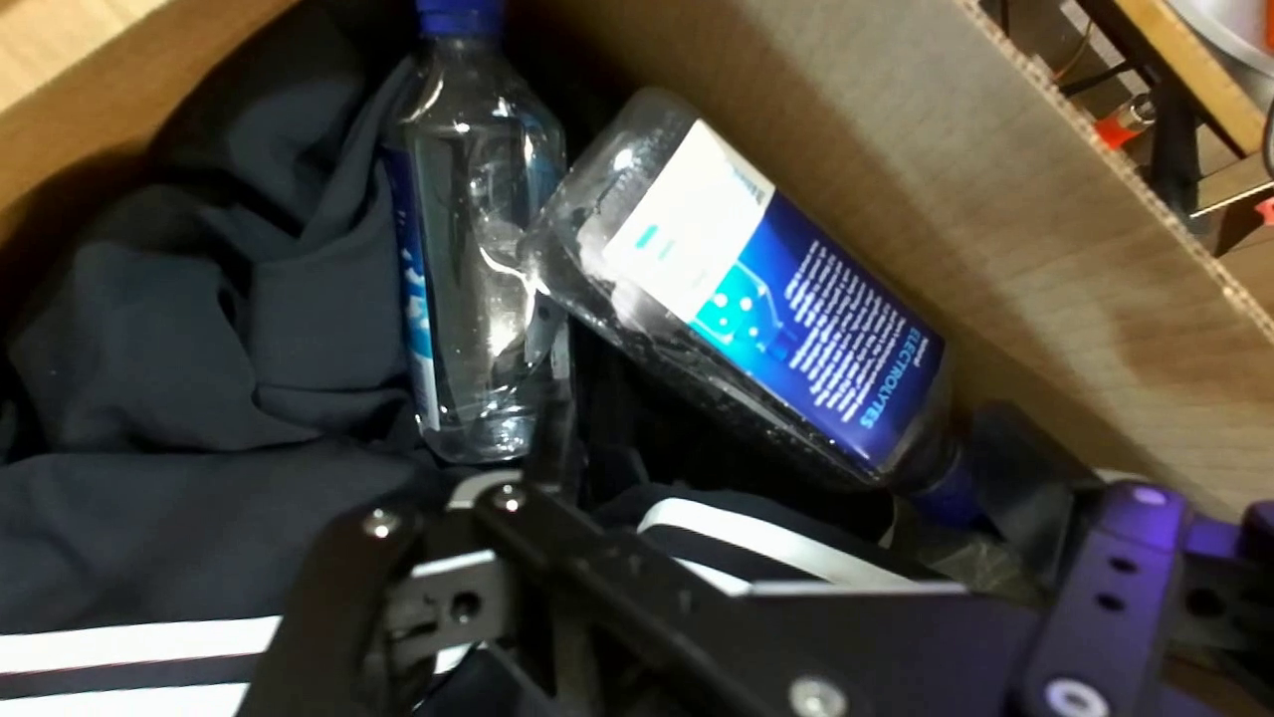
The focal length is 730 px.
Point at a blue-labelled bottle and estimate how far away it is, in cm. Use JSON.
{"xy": [683, 260], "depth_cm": 19.5}
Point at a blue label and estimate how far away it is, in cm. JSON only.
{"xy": [811, 327], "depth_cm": 20.6}
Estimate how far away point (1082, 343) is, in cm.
18.4
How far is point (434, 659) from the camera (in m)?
0.119
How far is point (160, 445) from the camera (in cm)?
22.3
